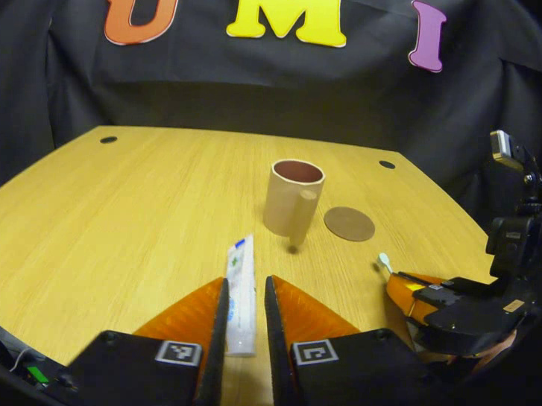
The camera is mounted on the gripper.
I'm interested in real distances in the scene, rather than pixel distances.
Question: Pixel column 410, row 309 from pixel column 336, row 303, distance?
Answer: 8.8cm

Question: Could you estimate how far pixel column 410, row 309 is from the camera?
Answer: 19.2cm

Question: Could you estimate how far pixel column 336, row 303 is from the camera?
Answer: 24.7cm

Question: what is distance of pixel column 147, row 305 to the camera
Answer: 20.3cm

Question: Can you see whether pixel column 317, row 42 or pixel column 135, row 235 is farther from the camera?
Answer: pixel column 317, row 42

